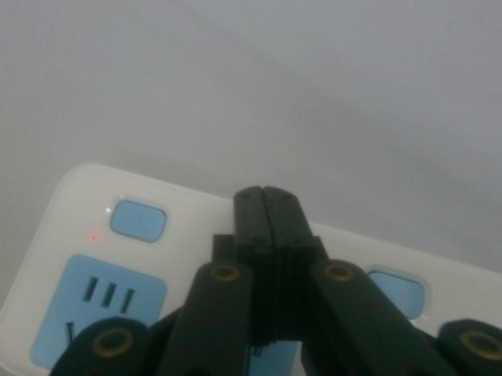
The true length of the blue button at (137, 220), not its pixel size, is 2cm.
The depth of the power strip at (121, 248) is 11cm.
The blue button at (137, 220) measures 1cm across.
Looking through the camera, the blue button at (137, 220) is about 12cm away.
